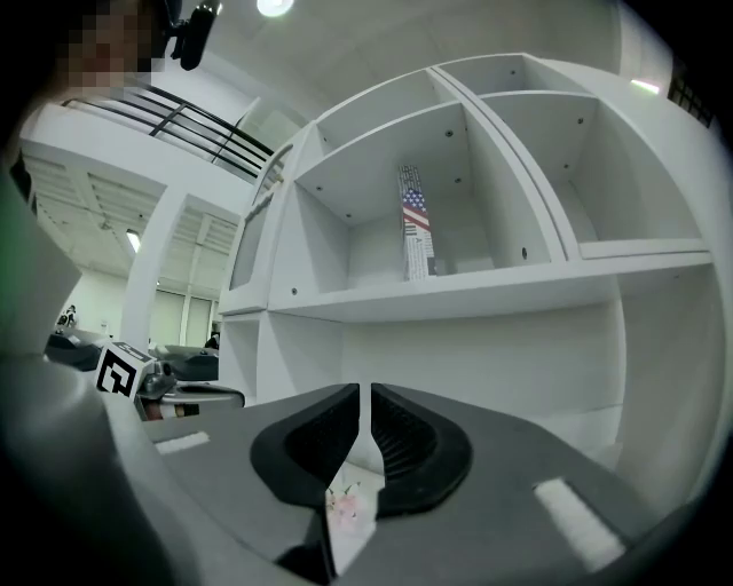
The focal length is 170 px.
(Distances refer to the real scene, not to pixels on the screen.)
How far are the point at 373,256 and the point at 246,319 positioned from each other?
1.191 feet

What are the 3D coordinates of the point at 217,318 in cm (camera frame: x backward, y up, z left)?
(-487.0, -86.4, 518.9)

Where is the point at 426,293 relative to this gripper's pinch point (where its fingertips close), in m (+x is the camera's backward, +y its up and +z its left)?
(-0.058, 0.053, -0.065)

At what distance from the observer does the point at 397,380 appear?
39.7 centimetres

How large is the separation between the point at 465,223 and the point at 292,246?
0.411 meters

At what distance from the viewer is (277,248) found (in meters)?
0.323

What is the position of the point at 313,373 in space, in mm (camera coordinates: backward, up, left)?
(-370, -185, 124)

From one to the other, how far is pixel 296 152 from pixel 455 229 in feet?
1.599

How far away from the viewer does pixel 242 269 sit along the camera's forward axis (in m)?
0.410

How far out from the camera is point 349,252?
1.768 ft

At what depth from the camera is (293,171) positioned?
1.202 ft

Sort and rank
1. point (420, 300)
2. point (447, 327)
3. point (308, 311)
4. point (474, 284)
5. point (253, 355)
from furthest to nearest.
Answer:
1. point (253, 355)
2. point (447, 327)
3. point (308, 311)
4. point (420, 300)
5. point (474, 284)

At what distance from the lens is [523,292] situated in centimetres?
14.9

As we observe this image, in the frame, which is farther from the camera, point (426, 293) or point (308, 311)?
point (308, 311)

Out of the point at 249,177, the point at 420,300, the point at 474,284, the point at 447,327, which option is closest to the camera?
the point at 474,284

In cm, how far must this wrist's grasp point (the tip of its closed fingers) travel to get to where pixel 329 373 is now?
35.6

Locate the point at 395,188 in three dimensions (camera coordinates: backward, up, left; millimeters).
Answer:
(-395, 267, -72)

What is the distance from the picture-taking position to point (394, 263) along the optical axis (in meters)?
0.453

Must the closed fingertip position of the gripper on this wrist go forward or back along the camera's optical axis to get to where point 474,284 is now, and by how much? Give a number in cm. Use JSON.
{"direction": "forward", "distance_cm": 3.5}

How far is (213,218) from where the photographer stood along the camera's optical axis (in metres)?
1.572

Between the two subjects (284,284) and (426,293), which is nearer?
(426,293)

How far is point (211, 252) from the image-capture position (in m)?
2.313

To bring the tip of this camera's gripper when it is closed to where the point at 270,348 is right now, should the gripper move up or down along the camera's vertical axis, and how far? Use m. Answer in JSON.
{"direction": "down", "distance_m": 0.049}

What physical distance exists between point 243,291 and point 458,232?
0.522 m

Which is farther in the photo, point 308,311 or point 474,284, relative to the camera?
point 308,311

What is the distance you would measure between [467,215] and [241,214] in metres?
1.974

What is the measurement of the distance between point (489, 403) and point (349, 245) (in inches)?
22.19
